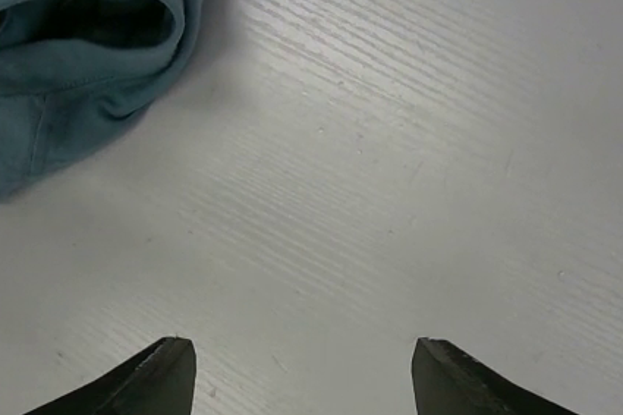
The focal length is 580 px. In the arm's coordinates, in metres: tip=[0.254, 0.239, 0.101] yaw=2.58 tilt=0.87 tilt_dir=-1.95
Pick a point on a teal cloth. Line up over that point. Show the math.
Teal cloth: pixel (5, 46)
Going straight down, the gripper lands at: (355, 318)
Offset right in the image ≈ -0.150 m
Offset up in the image ≈ 0.120 m
Image right, in the arm's axes = (cos(yaw), sin(yaw)) = (cos(2.58), sin(2.58)) = (-0.846, 0.533)
Image up, in the arm's axes = (-sin(yaw), cos(yaw)) = (-0.533, -0.846)
Move = offset right × image right + offset up × image up = -0.150 × (-0.846, 0.533) + 0.120 × (-0.533, -0.846) = (0.063, -0.181) m
Goal = tip + move = (0.254, 0.239) + (0.063, -0.181) = (0.317, 0.058) m
Length of the move = √(0.063² + (-0.181)²) = 0.192 m
Already lined up (within 0.02 m)? 0.192 ≥ 0.02, so no
